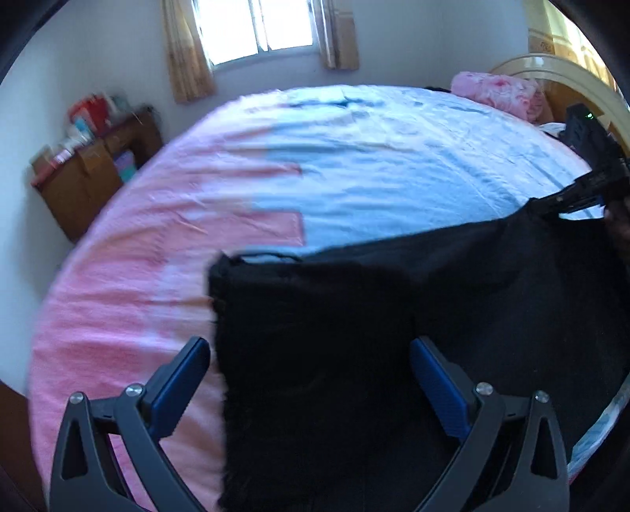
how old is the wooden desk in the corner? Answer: the photo can't tell me how old it is.
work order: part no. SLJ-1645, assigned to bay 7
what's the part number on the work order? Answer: it's SLJ-1645
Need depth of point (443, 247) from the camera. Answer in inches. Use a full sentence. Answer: The estimated depth of point (443, 247) from the camera is 5.3 inches.
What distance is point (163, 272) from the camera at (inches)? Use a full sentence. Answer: The distance from the camera to point (163, 272) is 6.8 inches.
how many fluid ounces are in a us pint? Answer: there are 16 us fluid ounces in a us pint.
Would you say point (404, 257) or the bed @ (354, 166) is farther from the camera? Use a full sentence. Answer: Of point (404, 257) and the bed @ (354, 166), the one farther from the camera is the bed @ (354, 166).
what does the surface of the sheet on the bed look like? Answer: it's wrinkled, with blocks of pink and blue.
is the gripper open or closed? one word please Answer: open
